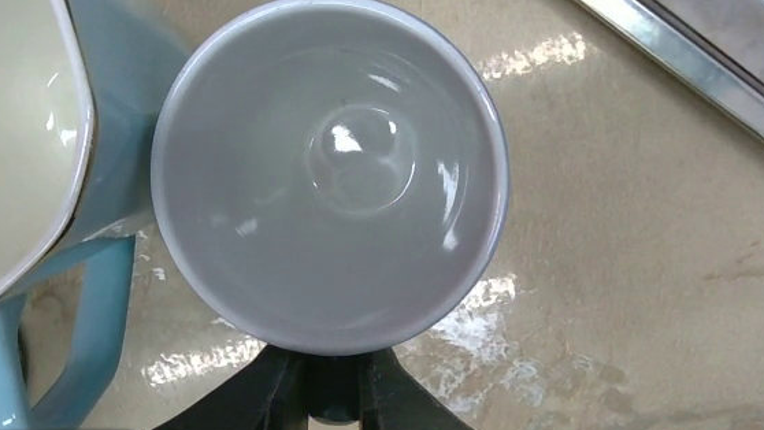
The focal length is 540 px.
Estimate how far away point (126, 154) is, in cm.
9.9
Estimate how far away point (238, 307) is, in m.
0.109
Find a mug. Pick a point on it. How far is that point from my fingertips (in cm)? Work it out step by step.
Where the fingertips would meet: pixel (335, 333), depth ~ 14.8 cm
Mug: pixel (330, 158), depth ~ 12.0 cm
Ahead = object depth - fingertip depth = 12.0 - 14.8 = -2.8 cm
Right of the fingertips ~ 0.1 cm
Down from the fingertips ~ -4.4 cm
Distance = sqrt(ahead**2 + right**2 + down**2) = sqrt((-2.8)**2 + 0.1**2 + (-4.4)**2) = 5.2 cm
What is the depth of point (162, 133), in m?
0.101
